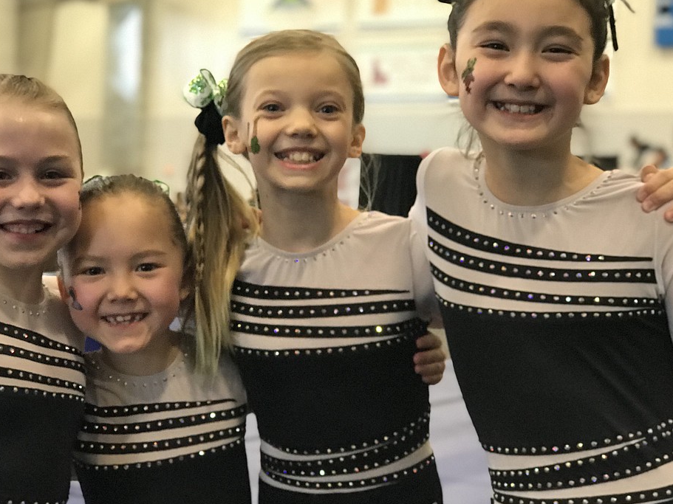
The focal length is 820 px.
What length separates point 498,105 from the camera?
4.49 ft

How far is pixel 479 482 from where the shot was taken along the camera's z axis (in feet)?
9.54

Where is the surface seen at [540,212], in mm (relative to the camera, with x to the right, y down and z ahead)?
(340, -65, 1387)

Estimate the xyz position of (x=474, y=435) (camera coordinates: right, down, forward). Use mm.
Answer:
(586, 778, 3494)

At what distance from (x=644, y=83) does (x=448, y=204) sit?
537cm

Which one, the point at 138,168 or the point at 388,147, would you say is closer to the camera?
the point at 388,147

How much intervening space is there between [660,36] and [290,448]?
557 cm

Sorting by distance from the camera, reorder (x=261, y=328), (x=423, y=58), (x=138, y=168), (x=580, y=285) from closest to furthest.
(x=580, y=285), (x=261, y=328), (x=423, y=58), (x=138, y=168)

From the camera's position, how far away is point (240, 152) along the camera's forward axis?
5.51 feet

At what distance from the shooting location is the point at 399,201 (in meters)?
1.98

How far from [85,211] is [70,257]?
0.30 ft

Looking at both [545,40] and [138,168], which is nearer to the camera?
[545,40]

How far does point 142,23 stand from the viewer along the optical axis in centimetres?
870

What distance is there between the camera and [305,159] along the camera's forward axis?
1.57 m

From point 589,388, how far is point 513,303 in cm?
18

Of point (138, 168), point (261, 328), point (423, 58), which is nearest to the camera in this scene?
point (261, 328)

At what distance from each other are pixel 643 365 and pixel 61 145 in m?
1.05

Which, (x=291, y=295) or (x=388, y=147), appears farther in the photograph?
(x=388, y=147)

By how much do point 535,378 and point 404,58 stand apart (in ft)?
20.0

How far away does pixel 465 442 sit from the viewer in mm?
3363

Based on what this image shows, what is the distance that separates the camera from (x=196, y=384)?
5.18ft

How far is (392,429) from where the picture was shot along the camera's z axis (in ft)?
5.24

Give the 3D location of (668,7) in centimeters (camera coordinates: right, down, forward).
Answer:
(242, -178, 614)
